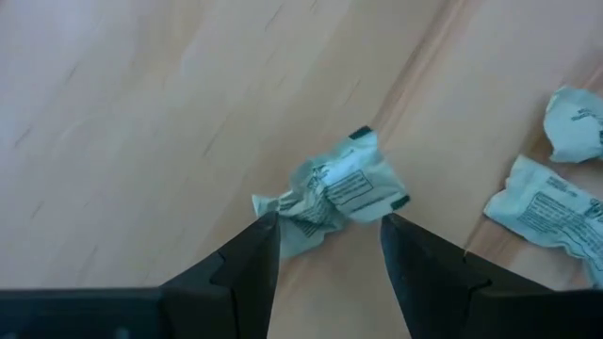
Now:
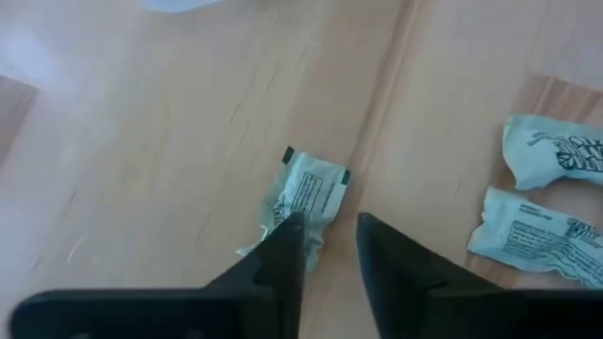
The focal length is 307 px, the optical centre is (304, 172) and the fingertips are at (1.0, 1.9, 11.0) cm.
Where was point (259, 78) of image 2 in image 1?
out of view
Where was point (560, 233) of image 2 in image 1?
[579, 211]
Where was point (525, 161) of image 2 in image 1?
[565, 134]
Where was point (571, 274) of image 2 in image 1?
[577, 252]
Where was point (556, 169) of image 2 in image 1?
[595, 148]
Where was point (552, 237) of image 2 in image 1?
[571, 214]
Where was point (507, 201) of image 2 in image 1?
[536, 171]
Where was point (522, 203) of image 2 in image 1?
[550, 176]
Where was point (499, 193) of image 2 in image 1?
[529, 162]
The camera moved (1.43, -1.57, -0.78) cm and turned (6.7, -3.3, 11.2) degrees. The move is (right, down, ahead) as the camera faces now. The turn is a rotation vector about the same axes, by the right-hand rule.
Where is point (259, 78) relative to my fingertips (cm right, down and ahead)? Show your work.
Same point in image 1: out of view, so can't triangulate
Estimated depth ≈ 13.0 cm
Right of the camera = (x - centre x) * depth / focal length = (259 - 304) * 13.0 / 307 = -1.9 cm
Down from the camera = (y - centre y) * depth / focal length = (78 - 172) * 13.0 / 307 = -4.0 cm
Offset = (right, down, depth) - fingertips = (-1.9, -4.0, 13.0) - (1.0, 1.9, 11.0) = (-2.9, -5.9, 2.0) cm
Between the fingers? no
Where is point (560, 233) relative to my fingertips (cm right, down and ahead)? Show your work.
Same point in image 1: (579, 211)
Lens distortion: small
Corrected for the turn = (579, 211) rotated by (-6.7, 3.3, -11.2) degrees = (622, 191)
Disparity in x = 622 - 560 = 62 px
Pixels from centre = 622 - 304 = 318 px
Depth = (focal length * move right - pixels from centre * move ahead) / disparity = (307 * 1.43 - 318 * (-0.78)) / 62 = (439.01 - (-248.04)) / 62 = 687.05 / 62 = 11.1 cm
Right of the camera = (x - centre x) * depth / focal length = (560 - 304) * 11.1 / 307 = 9.3 cm
Down from the camera = (y - centre y) * depth / focal length = (233 - 172) * 11.1 / 307 = 2.2 cm
Offset = (right, down, depth) - fingertips = (9.3, 2.2, 11.1) - (1.0, 1.9, 11.0) = (8.3, 0.3, 0.1) cm
Between the fingers? no
